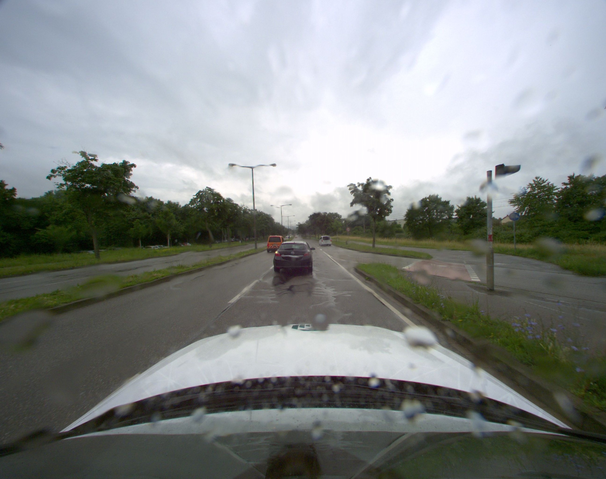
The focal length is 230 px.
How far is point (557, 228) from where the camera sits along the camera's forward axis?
33.8 metres

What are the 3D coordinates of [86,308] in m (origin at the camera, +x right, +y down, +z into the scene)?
(-4.99, 1.57, 5.12)

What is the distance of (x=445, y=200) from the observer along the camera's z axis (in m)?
52.7

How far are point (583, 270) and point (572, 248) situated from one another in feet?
21.6

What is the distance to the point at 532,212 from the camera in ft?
126

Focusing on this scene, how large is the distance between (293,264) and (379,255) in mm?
13493

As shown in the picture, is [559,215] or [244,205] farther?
[244,205]

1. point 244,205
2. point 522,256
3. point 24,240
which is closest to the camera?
point 522,256

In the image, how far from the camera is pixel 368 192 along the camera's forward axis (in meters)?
25.7

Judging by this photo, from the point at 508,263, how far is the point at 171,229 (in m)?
35.1

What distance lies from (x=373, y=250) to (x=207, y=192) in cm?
3426

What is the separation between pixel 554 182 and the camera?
39559 mm

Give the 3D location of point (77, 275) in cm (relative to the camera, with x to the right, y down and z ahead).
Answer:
(-1240, 199, 1221)

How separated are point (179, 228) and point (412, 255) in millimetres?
65096

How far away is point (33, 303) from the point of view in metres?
4.83

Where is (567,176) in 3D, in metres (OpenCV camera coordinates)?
(41.22, -9.59, 35.86)

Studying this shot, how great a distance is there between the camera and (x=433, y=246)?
80.7 feet

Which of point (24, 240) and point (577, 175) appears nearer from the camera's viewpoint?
point (24, 240)

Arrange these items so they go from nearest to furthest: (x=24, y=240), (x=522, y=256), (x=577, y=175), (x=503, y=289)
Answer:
(x=503, y=289)
(x=522, y=256)
(x=24, y=240)
(x=577, y=175)

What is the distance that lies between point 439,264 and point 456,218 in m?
45.8

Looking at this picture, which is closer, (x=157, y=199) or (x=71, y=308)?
(x=71, y=308)

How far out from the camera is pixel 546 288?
266 inches

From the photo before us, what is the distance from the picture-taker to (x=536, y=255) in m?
14.3
